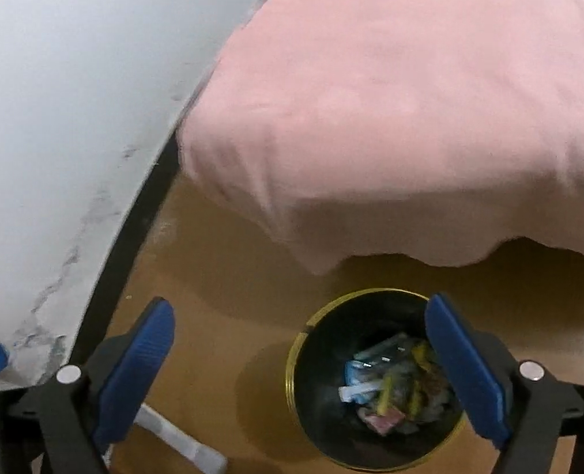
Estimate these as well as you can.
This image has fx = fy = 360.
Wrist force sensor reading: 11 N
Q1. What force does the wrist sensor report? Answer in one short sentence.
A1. The wrist sensor reports a force of 11 N.

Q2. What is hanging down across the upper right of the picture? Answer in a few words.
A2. A pink cloth cover

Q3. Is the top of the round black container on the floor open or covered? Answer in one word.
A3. Open

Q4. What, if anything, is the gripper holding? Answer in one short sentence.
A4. The gripper is not holding anything.

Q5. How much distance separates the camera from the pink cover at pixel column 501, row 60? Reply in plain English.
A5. Approximately 31.1 centimetres.

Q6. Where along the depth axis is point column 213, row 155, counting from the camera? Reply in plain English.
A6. About 47.3 centimetres from the camera.

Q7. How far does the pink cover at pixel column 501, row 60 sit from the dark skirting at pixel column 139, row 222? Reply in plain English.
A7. That's roughly 103.4 centimetres.

